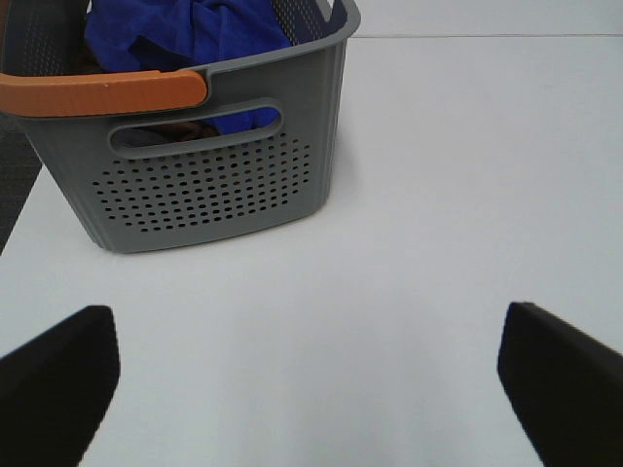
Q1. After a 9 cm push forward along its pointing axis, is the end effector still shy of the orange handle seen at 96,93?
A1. Yes

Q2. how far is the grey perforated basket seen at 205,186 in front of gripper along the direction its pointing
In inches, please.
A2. 10.5 in

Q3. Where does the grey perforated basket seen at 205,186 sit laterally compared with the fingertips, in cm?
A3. 7.9 cm to the left

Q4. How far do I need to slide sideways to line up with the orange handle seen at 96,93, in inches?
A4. 4.9 in to the left

